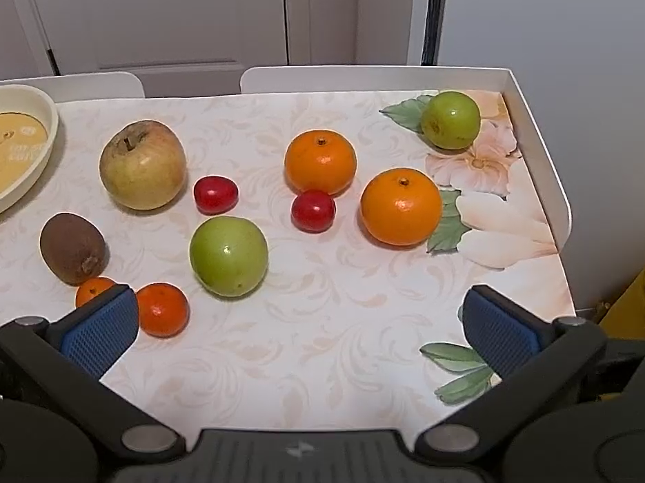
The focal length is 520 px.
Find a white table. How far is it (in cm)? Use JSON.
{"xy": [361, 331], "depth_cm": 33.9}
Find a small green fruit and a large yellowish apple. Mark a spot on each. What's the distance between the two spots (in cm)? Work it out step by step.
Small green fruit: at (452, 118), depth: about 43.3 cm
Large yellowish apple: at (143, 165), depth: about 38.5 cm
Gap in the image plane: about 25.6 cm
Depth gap = 43.3 - 38.5 = 4.8 cm
Distance = sqrt(gap in the image plane^2 + depth gap^2) = sqrt(25.6^2 + 4.8^2) = 26.0 cm
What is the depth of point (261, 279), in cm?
35.3
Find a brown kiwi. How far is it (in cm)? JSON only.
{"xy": [72, 248], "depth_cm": 35.9}
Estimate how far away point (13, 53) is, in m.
1.380
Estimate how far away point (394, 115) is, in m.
0.499
